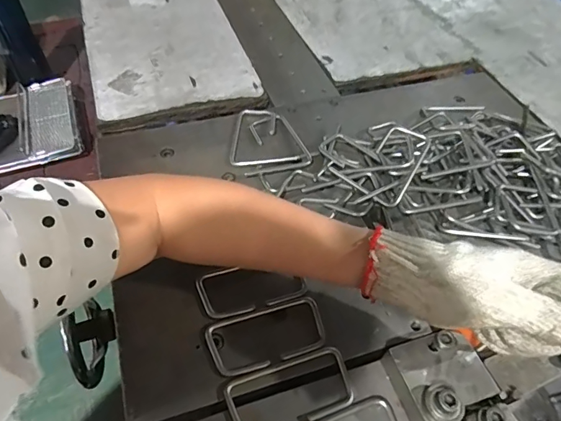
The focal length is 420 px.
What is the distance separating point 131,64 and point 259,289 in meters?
0.417

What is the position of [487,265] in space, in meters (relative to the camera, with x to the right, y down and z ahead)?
(0.138, 0.037, 0.284)

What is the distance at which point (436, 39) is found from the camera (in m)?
0.730

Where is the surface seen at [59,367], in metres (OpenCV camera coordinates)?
(-0.609, 0.432, 1.143)

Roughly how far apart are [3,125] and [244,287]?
0.734 metres

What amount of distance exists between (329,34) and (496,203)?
41.4cm

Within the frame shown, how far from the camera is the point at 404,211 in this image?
468 millimetres

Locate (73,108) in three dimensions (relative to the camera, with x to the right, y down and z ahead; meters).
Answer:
(-0.454, -0.222, 0.909)

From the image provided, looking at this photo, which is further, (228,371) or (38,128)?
(38,128)

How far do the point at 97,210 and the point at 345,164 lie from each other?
0.959ft

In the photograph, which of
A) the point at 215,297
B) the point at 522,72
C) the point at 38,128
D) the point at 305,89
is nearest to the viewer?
the point at 215,297

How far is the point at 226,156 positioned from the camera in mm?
528

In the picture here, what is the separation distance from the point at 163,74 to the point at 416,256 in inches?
18.64

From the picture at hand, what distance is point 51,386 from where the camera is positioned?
1.099 metres

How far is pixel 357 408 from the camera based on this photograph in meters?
0.349

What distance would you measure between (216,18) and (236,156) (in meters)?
0.333

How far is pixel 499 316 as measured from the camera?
271mm

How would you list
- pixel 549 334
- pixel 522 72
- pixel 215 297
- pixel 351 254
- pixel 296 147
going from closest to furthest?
pixel 549 334 → pixel 351 254 → pixel 215 297 → pixel 296 147 → pixel 522 72

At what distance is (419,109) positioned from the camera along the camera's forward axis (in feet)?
1.976

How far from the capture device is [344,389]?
0.358m

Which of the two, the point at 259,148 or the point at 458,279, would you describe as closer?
the point at 458,279

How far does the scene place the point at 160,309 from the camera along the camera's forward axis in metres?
0.390

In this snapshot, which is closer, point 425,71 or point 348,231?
point 348,231
